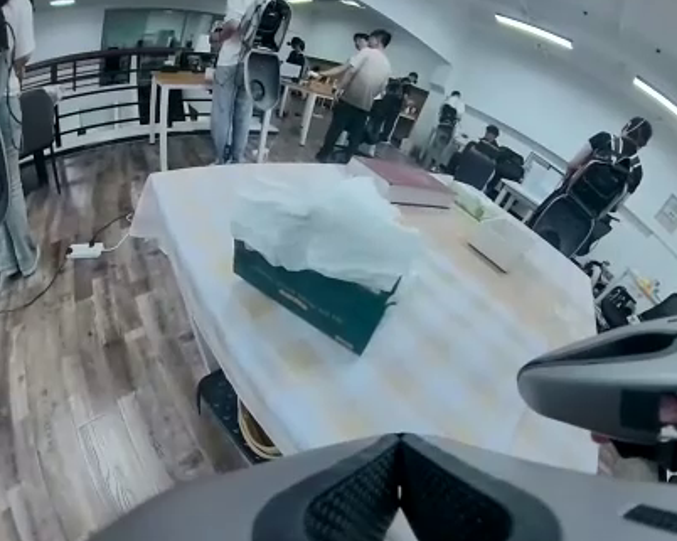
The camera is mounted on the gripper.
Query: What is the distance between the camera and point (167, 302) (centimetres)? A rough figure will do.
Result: 106 cm
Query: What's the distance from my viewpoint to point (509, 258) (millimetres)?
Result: 470 mm
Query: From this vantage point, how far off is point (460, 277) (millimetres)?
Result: 412 mm
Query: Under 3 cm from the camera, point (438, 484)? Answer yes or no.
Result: no
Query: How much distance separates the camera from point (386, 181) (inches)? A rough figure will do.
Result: 21 in
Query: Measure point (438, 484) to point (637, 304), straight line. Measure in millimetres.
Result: 3060 mm
